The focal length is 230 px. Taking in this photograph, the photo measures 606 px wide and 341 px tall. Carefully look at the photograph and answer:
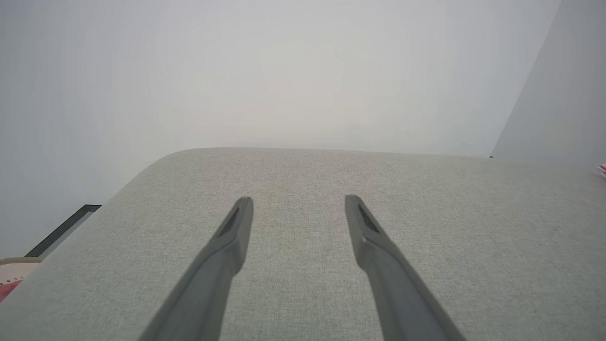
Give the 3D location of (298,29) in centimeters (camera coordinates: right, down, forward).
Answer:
(-1.2, -35.7, 54.2)

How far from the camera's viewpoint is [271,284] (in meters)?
0.215

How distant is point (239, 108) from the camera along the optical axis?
64.6 centimetres

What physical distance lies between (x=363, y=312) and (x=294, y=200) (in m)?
0.160

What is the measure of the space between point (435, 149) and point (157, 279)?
2.481ft

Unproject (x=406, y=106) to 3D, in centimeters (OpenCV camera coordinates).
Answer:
(28.5, -20.6, 63.7)

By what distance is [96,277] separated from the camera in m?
0.223

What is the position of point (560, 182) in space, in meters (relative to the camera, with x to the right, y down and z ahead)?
(0.439, 0.003, 0.373)

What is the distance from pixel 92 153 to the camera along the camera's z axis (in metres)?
0.728

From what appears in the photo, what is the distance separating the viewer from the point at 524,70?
57.9cm

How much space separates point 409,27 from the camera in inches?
21.11

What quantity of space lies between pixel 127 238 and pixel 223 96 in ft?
1.539

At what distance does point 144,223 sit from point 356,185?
0.946 ft

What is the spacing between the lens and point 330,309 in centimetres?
19.8

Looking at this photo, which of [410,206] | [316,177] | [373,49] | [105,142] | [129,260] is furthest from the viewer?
[105,142]

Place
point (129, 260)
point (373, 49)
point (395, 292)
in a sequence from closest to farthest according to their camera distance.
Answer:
point (395, 292) → point (129, 260) → point (373, 49)

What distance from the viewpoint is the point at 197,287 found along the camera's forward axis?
2.53 inches

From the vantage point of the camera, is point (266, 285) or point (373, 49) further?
point (373, 49)

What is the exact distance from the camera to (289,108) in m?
0.644

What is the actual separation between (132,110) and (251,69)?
370 mm

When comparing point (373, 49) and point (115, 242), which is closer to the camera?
point (115, 242)

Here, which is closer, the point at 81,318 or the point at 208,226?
the point at 81,318

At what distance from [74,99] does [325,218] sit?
81.7 cm
